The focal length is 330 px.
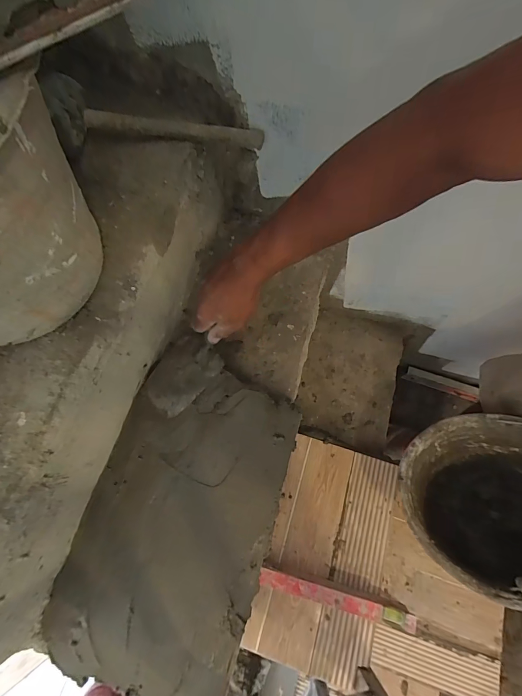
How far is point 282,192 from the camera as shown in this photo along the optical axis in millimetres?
577

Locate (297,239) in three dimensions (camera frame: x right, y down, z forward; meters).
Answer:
(0.038, -0.115, 0.350)

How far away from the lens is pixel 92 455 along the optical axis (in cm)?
44.0

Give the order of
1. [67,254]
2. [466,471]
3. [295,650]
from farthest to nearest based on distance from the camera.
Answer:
[466,471], [295,650], [67,254]

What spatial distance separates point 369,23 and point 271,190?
277 millimetres

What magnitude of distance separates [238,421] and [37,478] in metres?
0.268

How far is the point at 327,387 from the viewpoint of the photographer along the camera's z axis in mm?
830

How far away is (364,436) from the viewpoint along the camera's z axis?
77.9cm

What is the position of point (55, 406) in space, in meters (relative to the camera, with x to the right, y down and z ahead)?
(-0.210, 0.059, 0.338)

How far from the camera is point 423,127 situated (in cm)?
26.0

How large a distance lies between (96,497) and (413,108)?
594mm

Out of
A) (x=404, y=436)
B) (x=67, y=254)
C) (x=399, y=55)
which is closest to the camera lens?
(x=67, y=254)

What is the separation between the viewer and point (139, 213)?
0.425 m

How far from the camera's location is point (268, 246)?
376 mm

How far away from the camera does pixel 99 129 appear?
1.445 feet

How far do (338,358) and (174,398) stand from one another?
1.546 ft

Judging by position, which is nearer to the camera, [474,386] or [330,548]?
[330,548]

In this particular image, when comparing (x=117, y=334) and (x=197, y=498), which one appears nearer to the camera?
(x=117, y=334)

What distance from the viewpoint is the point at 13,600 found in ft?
1.173

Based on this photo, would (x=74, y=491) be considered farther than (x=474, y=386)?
No

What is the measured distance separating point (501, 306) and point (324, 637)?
0.722 metres

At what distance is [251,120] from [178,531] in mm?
593

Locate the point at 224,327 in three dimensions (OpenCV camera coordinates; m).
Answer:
(-0.052, -0.029, 0.468)
